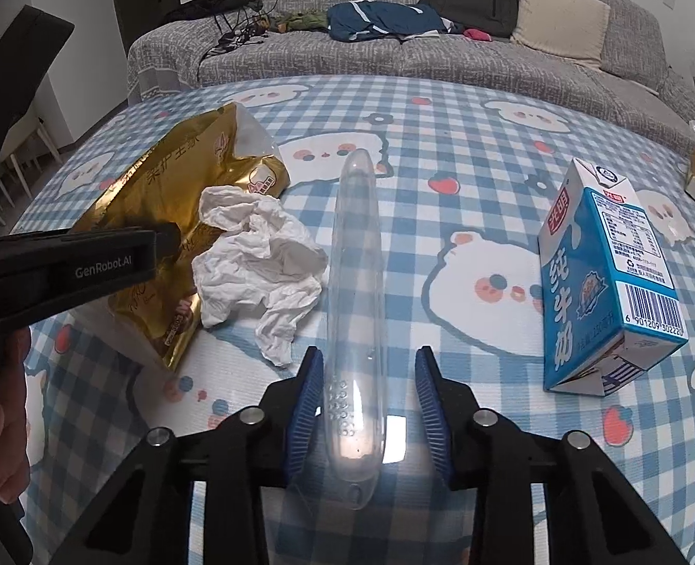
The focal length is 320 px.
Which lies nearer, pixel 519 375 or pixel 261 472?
pixel 261 472

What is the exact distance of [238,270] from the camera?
0.154 m

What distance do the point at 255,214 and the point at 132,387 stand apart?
11.7 cm

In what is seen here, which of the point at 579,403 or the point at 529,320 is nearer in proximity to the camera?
the point at 579,403

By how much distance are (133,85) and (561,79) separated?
1.339 m

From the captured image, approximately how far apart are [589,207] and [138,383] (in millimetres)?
241

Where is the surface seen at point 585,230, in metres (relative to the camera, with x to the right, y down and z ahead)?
(0.107, -0.024, 0.115)

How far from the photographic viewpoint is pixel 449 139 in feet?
0.842

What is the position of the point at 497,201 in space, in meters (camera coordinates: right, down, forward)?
(0.106, -0.058, 0.205)

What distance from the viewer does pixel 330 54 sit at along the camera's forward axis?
26.97 inches

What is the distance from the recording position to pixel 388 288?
167mm

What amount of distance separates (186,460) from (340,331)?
8.3 cm

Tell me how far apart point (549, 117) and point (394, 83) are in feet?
0.672

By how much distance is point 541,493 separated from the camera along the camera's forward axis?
97 millimetres

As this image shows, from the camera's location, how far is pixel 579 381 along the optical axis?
0.111m

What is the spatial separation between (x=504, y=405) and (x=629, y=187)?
137 millimetres

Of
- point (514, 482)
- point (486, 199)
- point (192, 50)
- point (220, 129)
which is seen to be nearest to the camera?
point (514, 482)

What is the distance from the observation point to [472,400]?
0.085 m

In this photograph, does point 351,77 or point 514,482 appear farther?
point 351,77

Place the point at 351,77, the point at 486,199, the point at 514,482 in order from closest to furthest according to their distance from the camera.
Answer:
the point at 514,482 < the point at 486,199 < the point at 351,77

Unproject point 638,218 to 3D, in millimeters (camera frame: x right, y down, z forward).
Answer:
(139, -31, 103)

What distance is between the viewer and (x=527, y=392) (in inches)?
4.99

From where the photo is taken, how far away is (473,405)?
0.083 metres
